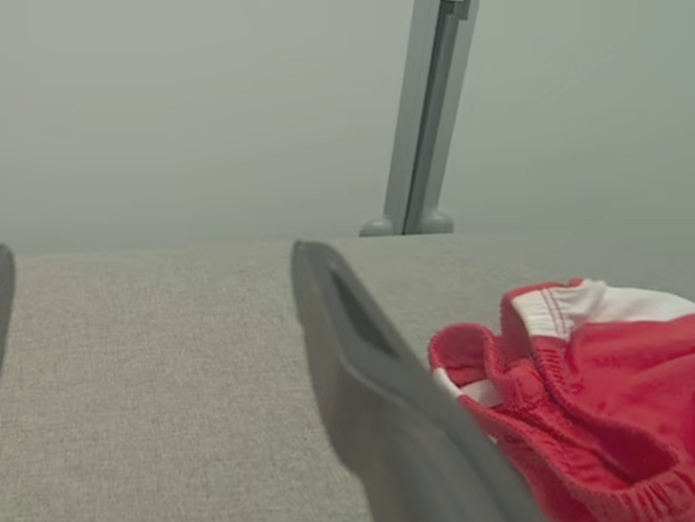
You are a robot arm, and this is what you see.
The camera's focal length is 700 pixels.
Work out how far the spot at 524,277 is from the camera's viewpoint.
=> Close to 497mm.
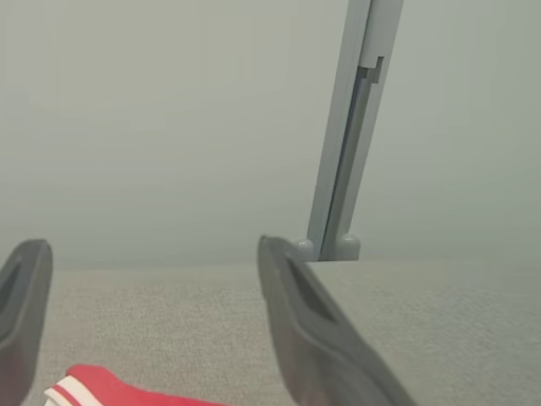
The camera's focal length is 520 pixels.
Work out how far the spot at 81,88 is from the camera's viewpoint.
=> Close to 593mm.
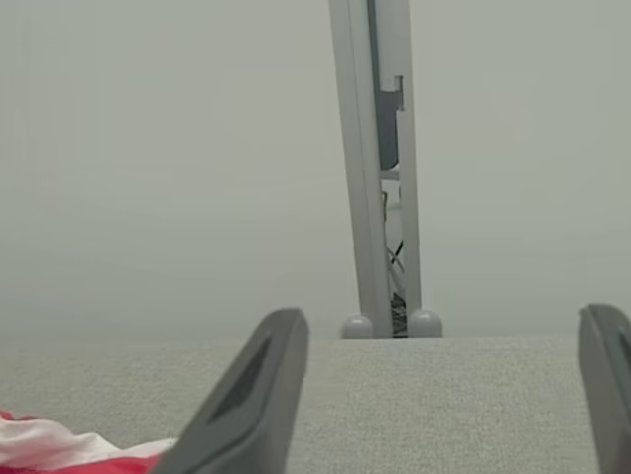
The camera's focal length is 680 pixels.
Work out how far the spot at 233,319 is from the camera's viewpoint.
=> Close to 786mm.
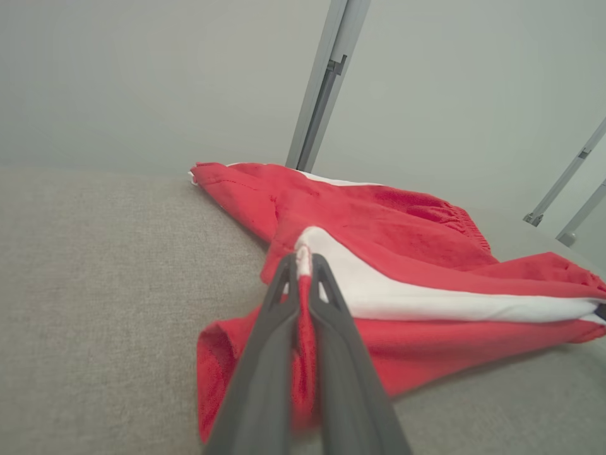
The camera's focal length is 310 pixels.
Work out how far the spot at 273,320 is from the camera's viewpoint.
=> Close to 78mm.
